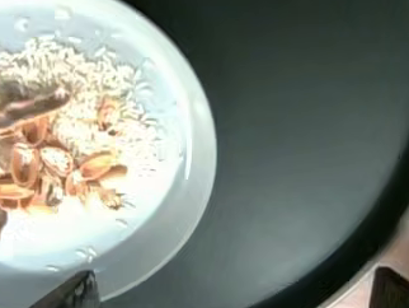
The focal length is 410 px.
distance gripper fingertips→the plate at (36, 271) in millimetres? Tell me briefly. Close to 201 mm.
